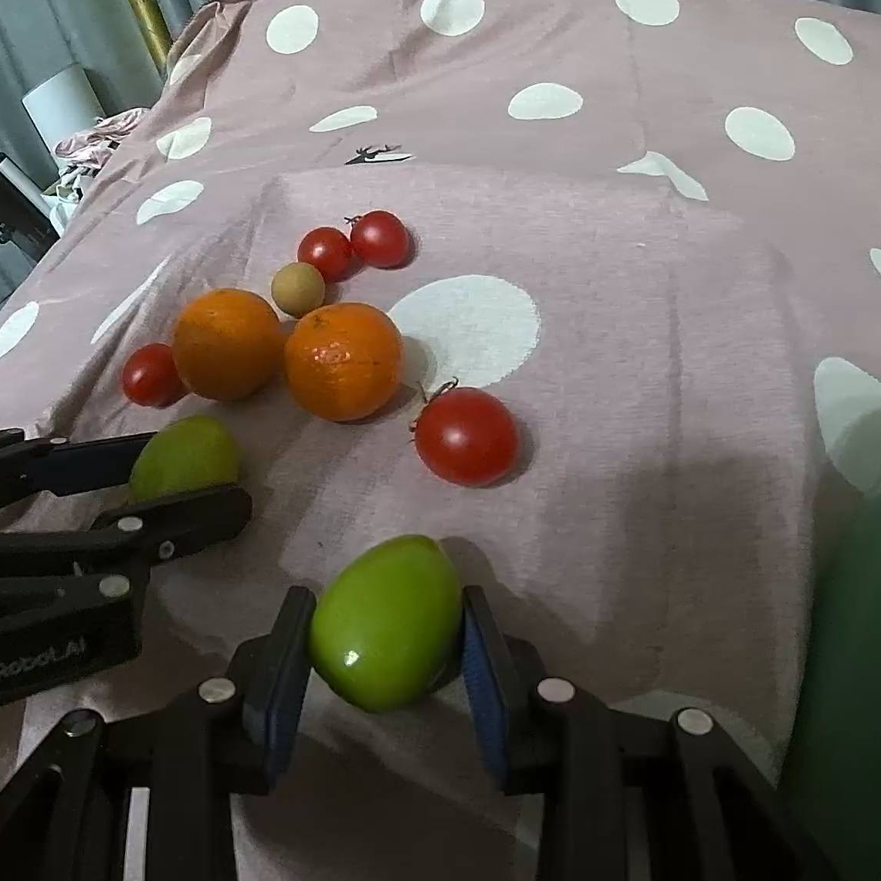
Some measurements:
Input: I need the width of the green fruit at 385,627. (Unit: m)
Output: Best guess: 0.031 m.
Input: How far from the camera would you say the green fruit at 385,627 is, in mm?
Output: 94 mm or so.
